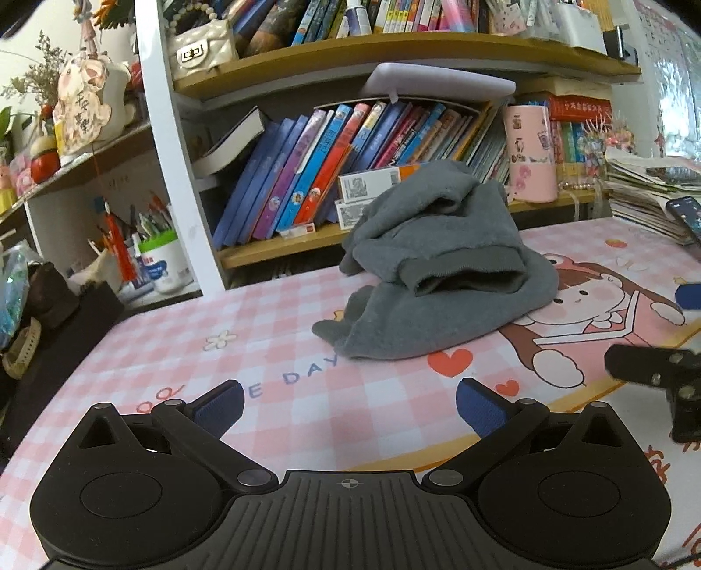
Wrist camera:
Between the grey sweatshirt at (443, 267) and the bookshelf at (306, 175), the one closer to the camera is the grey sweatshirt.
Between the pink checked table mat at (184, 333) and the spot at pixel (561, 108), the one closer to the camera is the pink checked table mat at (184, 333).
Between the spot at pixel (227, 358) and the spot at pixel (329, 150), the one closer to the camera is the spot at pixel (227, 358).
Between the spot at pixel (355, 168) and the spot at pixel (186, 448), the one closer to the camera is the spot at pixel (186, 448).
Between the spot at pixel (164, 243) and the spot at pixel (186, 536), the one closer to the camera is the spot at pixel (186, 536).
